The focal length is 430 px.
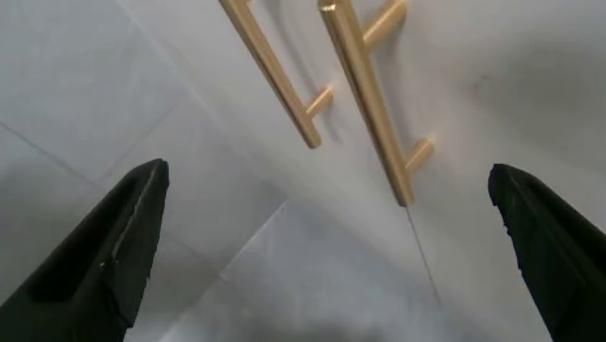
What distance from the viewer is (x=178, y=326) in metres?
0.88

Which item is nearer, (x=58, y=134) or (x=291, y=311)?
(x=58, y=134)

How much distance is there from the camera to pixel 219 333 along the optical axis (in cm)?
84.8

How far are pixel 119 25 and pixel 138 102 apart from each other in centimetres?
10.9

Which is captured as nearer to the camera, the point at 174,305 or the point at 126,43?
the point at 126,43

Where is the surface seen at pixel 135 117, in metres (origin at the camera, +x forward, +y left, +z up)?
(0.613, 0.241, 0.077)

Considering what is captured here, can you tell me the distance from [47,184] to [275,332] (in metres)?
0.48

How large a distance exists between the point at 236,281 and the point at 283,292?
11.0 centimetres

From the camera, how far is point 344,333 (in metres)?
0.77

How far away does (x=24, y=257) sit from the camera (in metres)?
0.62

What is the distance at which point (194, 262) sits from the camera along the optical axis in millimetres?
833

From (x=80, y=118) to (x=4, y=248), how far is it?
0.729 feet

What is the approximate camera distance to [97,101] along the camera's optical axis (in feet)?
1.87

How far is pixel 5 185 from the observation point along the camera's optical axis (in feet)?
1.81

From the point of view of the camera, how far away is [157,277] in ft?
2.63

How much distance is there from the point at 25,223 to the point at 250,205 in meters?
0.38

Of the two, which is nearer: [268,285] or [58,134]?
[58,134]

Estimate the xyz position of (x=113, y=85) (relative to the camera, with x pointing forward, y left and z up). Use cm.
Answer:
(57.3, 25.5, 11.4)

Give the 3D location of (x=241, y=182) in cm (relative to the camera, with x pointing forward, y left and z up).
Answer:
(80.5, 11.6, -2.3)

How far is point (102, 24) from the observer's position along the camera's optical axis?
1.735ft

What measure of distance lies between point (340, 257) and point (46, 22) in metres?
0.62
